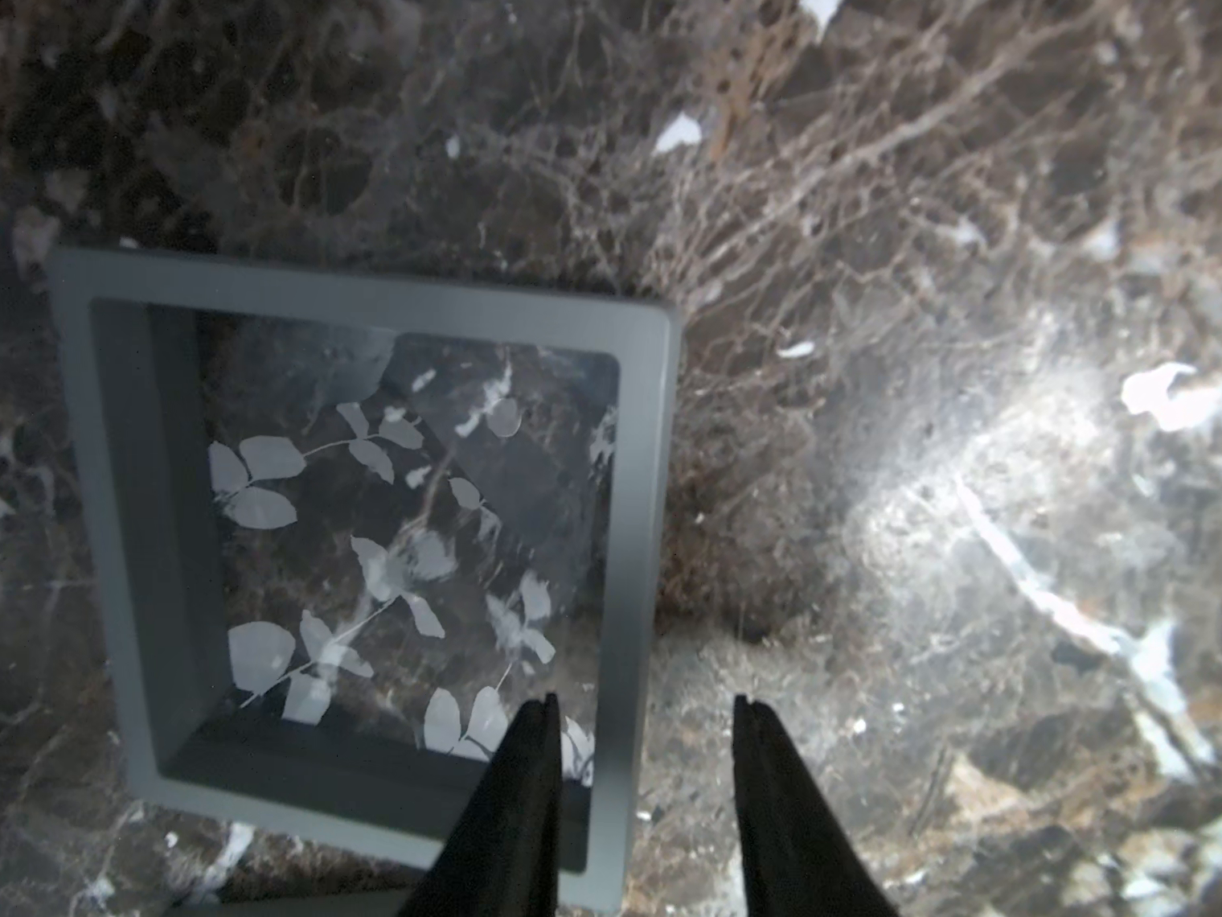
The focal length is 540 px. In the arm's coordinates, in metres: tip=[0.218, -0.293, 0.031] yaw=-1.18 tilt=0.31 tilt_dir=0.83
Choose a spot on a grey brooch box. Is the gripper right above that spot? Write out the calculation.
Grey brooch box: at (353, 791)
Going straight down, the gripper lands at: (670, 659)
Offset right in the picture ≈ -0.068 m
Offset up in the picture ≈ -0.029 m
Picture right, in the arm's axes = (cos(yaw), sin(yaw)) = (cos(-1.18), sin(-1.18)) = (0.381, -0.925)
Picture up, in the arm's axes = (-sin(yaw), cos(yaw)) = (0.925, 0.381)
Move = offset right · picture right + offset up · picture up = -0.068 · (0.381, -0.925) + (-0.029) · (0.925, 0.381) = (-0.053, 0.052) m
Goal = tip + move = (0.218, -0.293) + (-0.053, 0.052) = (0.165, -0.241) m
Length of the move = √((-0.053)² + 0.052²) = 0.074 m
Lined up (within 0.02 m)? 0.074 ≥ 0.02, so no
